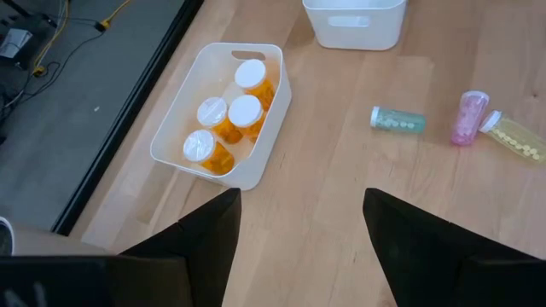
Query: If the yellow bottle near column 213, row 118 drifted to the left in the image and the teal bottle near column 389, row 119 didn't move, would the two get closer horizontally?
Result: no
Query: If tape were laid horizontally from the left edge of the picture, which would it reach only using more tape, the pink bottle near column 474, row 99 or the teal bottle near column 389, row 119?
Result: the pink bottle
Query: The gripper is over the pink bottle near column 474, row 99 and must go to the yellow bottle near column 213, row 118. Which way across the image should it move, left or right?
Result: left
